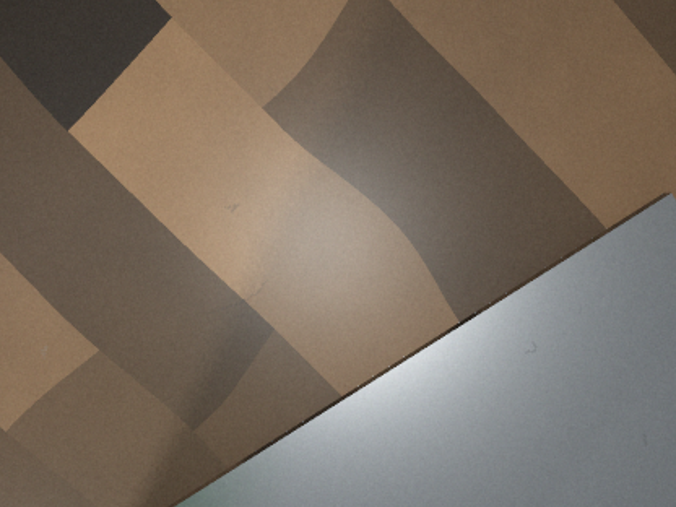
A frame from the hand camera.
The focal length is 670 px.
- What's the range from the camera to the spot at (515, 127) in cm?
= 18.1
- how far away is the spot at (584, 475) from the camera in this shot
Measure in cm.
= 19.7
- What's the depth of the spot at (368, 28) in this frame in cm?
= 17.1
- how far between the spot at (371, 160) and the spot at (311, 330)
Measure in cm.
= 4.8
